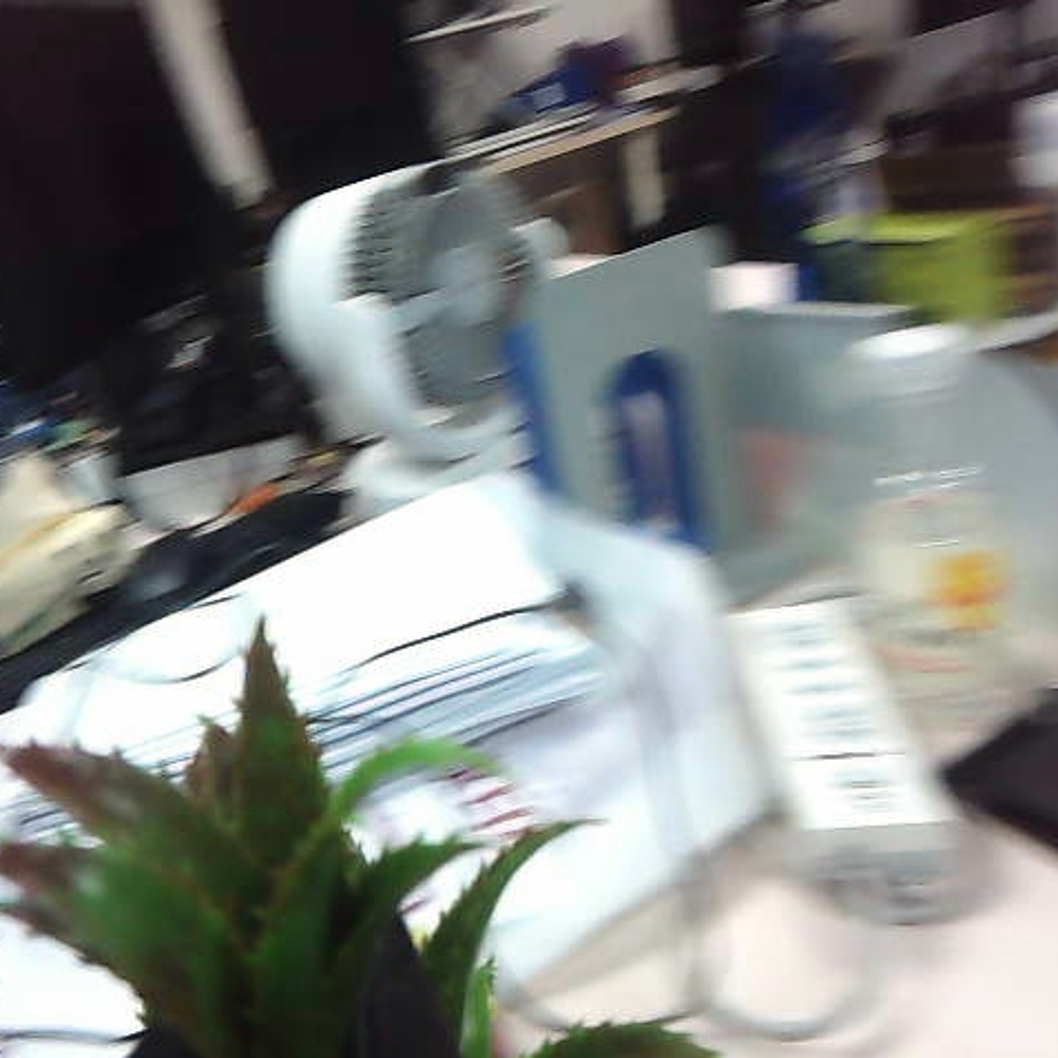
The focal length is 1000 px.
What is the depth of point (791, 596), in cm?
66.8
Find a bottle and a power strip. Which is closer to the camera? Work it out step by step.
Bottle: pixel (930, 543), depth ≈ 48.6 cm
Power strip: pixel (870, 813), depth ≈ 42.6 cm
Comparison: 42.6 < 48.6
Closer: power strip
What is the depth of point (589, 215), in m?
3.78
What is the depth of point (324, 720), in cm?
52.7
